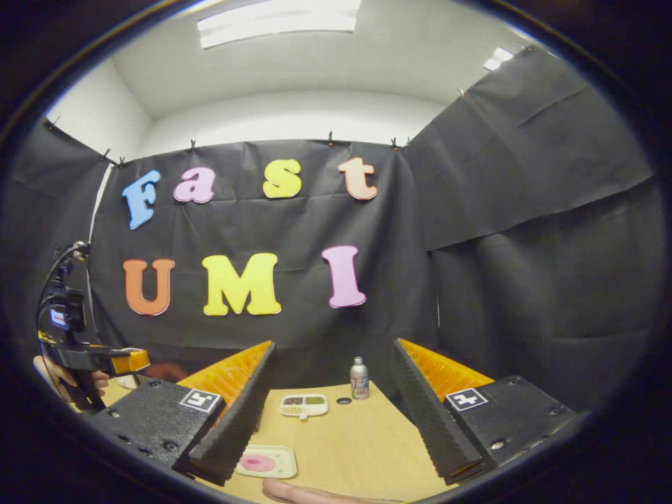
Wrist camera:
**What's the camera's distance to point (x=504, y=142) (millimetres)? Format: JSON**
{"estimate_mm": 562}

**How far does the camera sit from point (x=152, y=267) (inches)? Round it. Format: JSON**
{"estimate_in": 33}

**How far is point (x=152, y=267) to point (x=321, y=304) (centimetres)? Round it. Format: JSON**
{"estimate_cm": 87}

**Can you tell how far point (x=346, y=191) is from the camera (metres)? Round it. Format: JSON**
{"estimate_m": 1.12}

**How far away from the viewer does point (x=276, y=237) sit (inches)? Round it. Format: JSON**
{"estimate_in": 40}

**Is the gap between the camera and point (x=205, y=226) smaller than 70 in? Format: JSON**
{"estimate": true}

